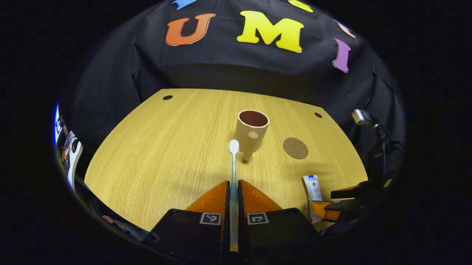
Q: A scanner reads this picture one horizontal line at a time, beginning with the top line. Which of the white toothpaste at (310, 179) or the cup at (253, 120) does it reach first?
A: The cup
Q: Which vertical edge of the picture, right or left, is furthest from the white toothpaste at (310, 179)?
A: Left
